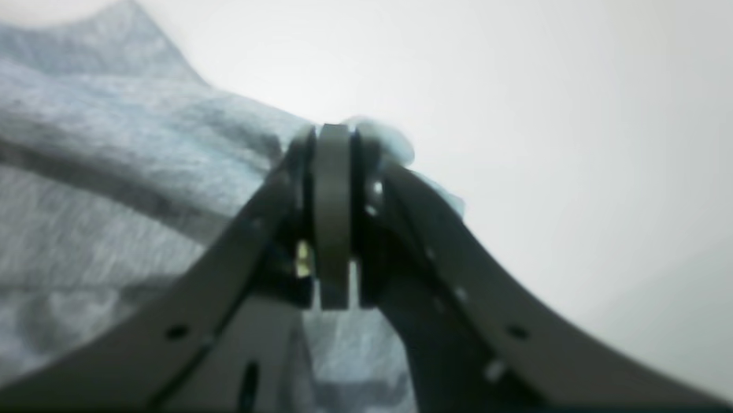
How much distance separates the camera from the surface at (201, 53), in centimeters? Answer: That's 21.0 cm.
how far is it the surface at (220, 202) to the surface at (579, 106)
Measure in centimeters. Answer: The distance is about 22.5 cm.
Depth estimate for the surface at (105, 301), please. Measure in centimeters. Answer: It's roughly 18.7 cm from the lens.
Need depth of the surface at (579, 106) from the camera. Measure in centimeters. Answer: 27.1 cm from the camera.
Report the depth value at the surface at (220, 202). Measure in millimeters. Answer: The depth is 187 mm.
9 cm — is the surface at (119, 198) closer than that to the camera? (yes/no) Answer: no
